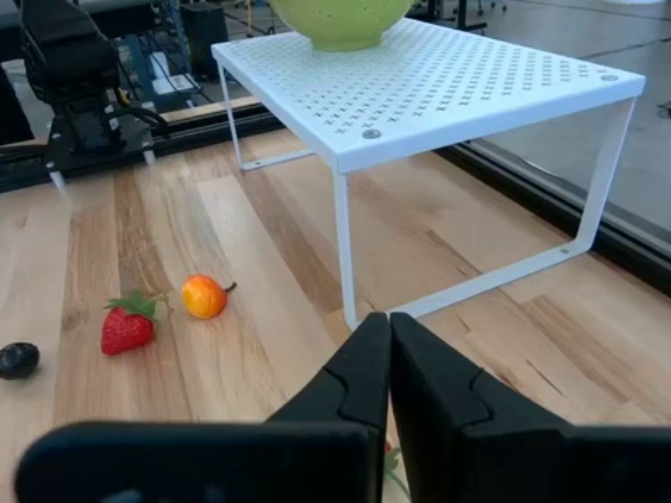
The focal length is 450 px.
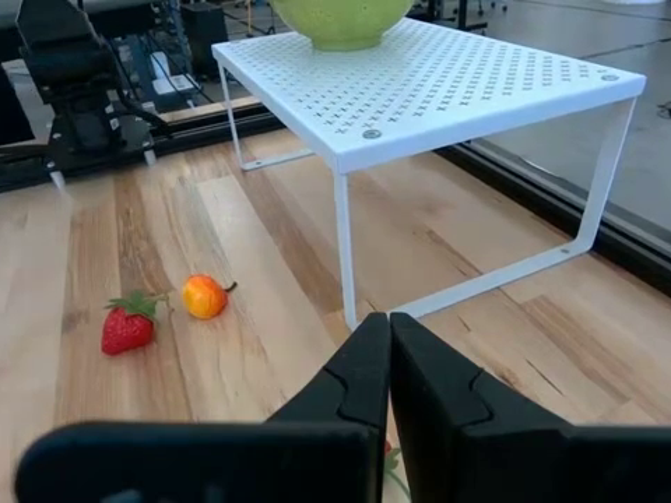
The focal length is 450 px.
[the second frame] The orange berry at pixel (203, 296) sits 32.8 centimeters from the camera.
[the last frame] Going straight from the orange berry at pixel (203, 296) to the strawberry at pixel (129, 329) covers 5.2 centimeters.
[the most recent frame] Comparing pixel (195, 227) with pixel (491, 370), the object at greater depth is pixel (195, 227).
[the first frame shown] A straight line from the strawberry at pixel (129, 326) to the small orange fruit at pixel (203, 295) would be 5.2 centimeters long.
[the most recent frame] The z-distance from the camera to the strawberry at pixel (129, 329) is 30.6 centimeters.
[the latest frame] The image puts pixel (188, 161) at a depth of 57.5 centimeters.
